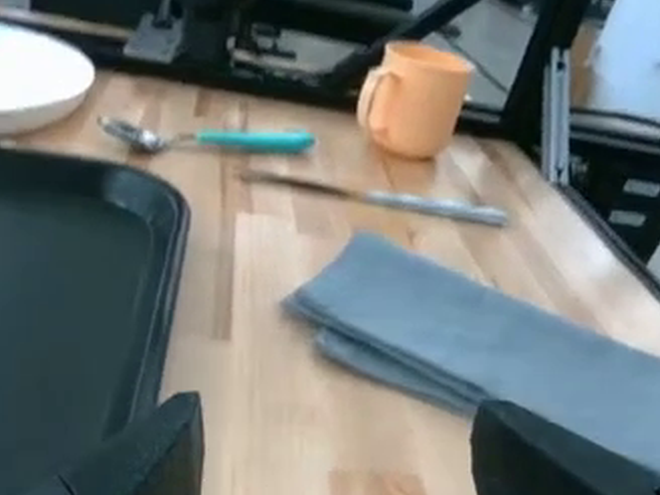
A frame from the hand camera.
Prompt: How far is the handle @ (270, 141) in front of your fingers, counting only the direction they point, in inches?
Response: approximately 13.4 in

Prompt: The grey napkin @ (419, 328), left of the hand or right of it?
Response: right

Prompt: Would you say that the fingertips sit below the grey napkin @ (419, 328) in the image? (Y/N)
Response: Y

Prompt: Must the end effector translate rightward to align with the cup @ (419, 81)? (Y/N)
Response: Y

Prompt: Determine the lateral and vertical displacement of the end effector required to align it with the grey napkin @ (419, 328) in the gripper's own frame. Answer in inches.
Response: 2.2 in to the right / 2.3 in down

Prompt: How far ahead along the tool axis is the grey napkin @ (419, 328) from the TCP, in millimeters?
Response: approximately 190 mm

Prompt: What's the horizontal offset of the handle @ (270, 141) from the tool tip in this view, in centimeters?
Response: 1.7 cm to the left

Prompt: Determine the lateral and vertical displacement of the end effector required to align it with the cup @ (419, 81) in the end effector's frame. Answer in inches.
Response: 3.3 in to the right / 1.9 in up

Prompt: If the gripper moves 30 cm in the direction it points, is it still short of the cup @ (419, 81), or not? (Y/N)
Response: Y

